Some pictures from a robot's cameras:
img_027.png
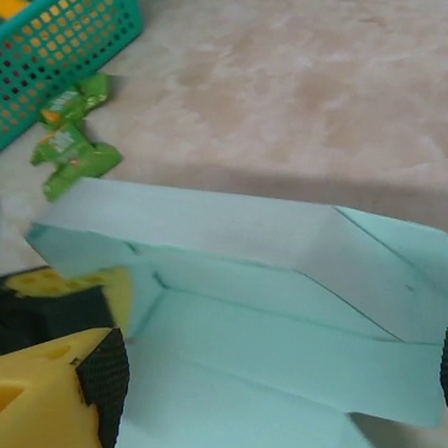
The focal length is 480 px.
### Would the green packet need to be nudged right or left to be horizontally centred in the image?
Right.

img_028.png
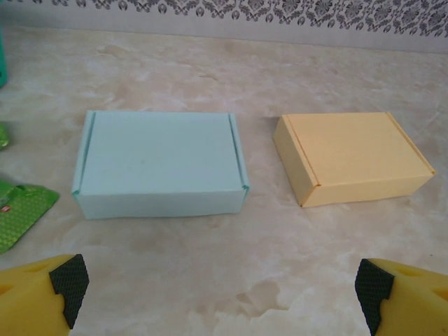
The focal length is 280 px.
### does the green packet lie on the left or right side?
Left.

